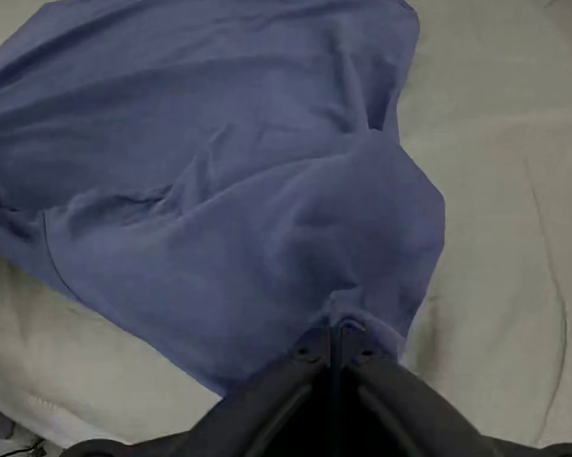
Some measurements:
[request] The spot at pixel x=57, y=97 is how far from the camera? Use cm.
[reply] Around 27.1 cm
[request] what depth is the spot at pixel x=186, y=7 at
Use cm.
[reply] Around 35.7 cm
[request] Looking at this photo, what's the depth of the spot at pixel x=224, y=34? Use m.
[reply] Around 0.319 m
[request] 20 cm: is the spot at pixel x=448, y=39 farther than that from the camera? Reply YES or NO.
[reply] YES
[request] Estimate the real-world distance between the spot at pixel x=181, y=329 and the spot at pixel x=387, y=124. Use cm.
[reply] Around 19.6 cm
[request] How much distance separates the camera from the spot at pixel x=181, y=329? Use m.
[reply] Around 0.168 m
